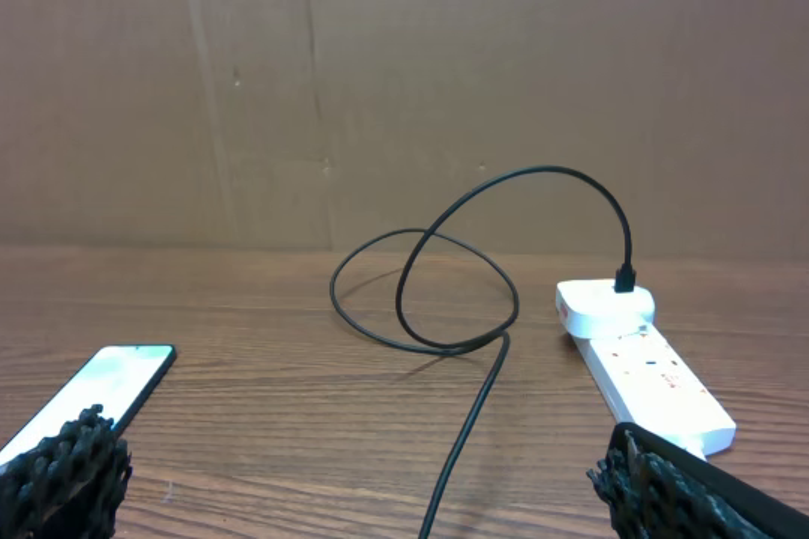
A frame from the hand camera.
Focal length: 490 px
1. The white adapter at pixel (656,397) or the phone — which is the hand nearer to?
Nearer: the white adapter
